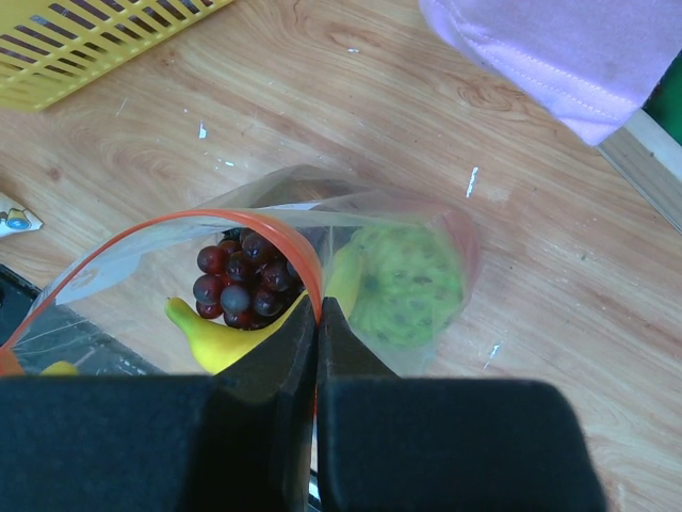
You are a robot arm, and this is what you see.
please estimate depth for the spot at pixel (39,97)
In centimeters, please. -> 39.8 cm
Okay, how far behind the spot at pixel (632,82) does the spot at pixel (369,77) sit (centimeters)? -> 23.1 cm
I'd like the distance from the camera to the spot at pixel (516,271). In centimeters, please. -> 34.3 cm
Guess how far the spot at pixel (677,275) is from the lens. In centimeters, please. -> 32.0 cm
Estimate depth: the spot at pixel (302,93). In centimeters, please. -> 37.6 cm
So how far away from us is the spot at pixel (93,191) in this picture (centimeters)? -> 42.1 cm
